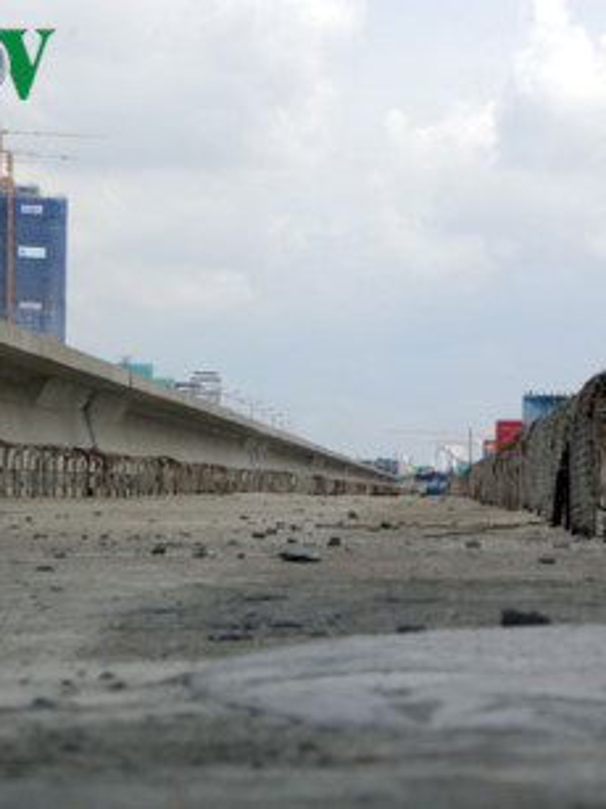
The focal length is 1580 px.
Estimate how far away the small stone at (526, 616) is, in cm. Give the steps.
Endpoints: (499, 618), (550, 618)
Actual size ≈ 14.0 cm
Size in the image = 550 - 499 = 51 px
Distance from the camera = focal length * actual size / size in the image = 1580 * 14.0 / 51 = 433.7 cm
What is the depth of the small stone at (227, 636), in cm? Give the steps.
Endpoints: (206, 636), (253, 635)
Actual size ≈ 12.7 cm
Size in the image = sqrt((253 - 206)^2 + (636 - 635)^2) = 47 px
Distance from the camera = focal length * actual size / size in the image = 1580 * 12.7 / 47 = 426.9 cm
